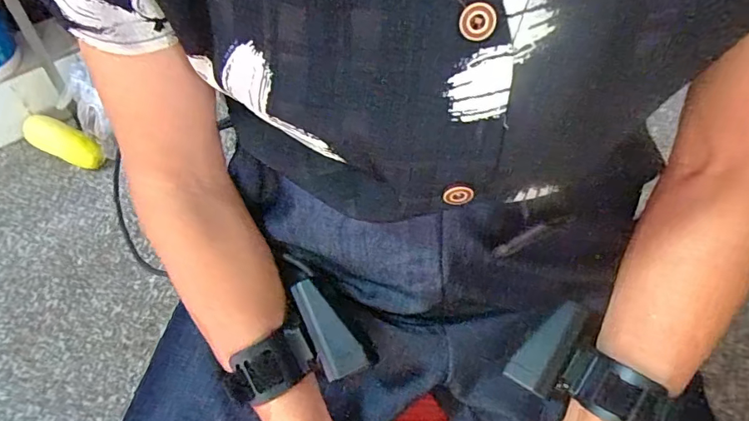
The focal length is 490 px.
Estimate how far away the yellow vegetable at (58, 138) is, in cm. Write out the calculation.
Endpoints: (22, 123), (105, 162)
Real span ~ 20.7 cm
Span in pixels = sqrt((105 - 22)**2 + (162 - 123)**2) = 92 px
Distance from the camera = focal length * real span / span in pixels = 490 * 20.7 / 92 = 110.2 cm
